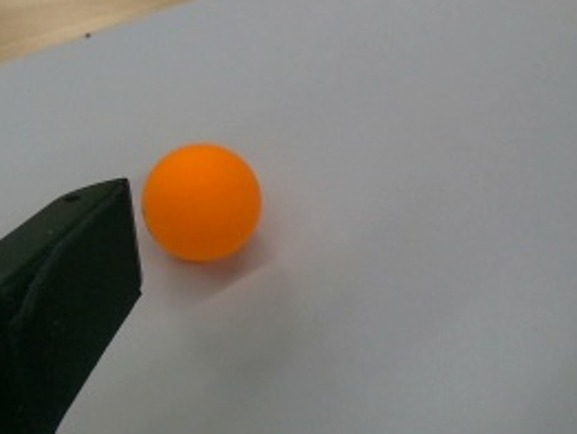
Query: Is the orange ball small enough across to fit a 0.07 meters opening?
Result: Yes
